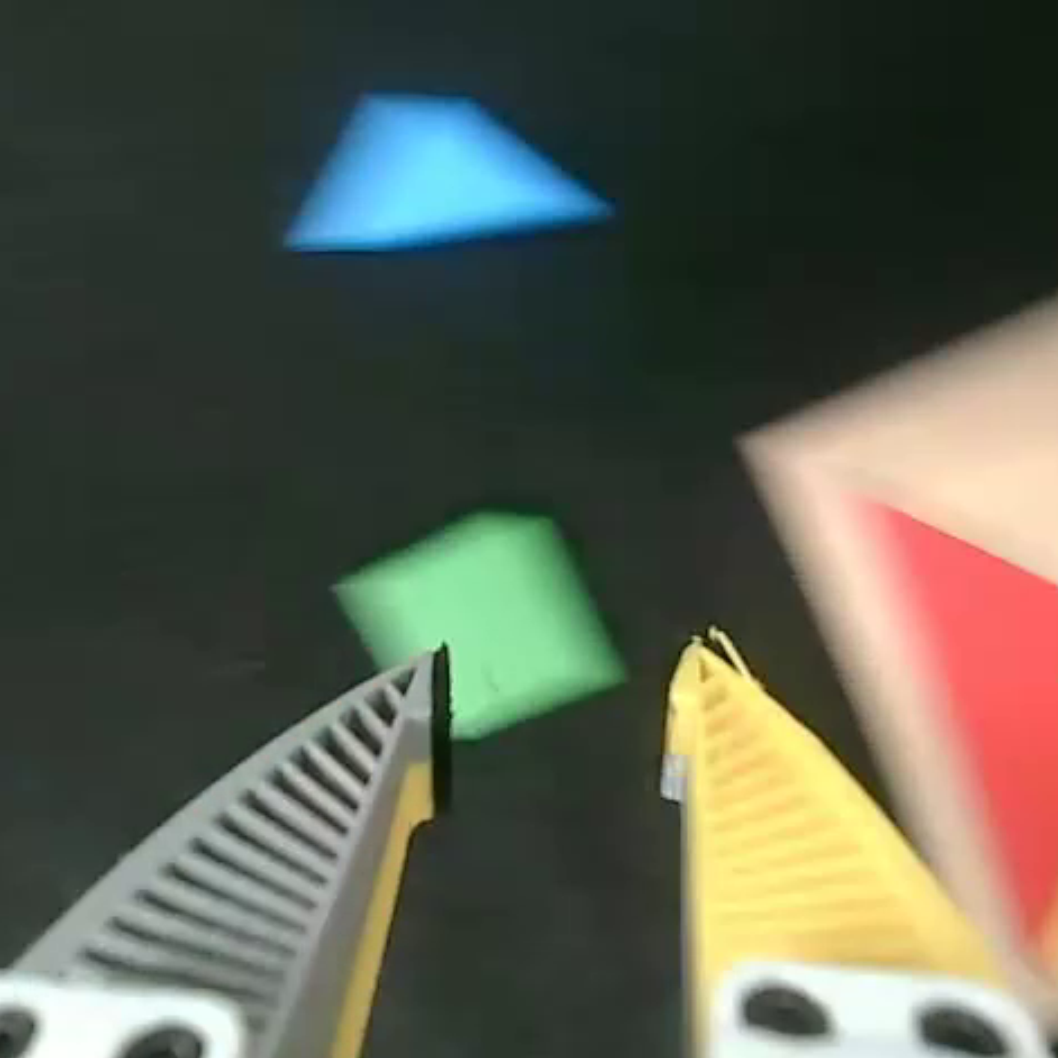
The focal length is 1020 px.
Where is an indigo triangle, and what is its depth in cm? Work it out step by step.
Pixel: (423, 169)
Edges: (448, 99), (448, 239)
Size in the image = 239 − 99 = 140 px
Actual size ≈ 2.4 cm
Depth = focal length × actual size ÷ size in the image = 1020 × 2.4 ÷ 140 = 17.5 cm
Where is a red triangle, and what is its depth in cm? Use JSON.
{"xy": [1047, 672], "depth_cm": 19.4}
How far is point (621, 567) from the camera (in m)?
0.198
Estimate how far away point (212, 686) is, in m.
0.209
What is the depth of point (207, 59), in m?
0.188
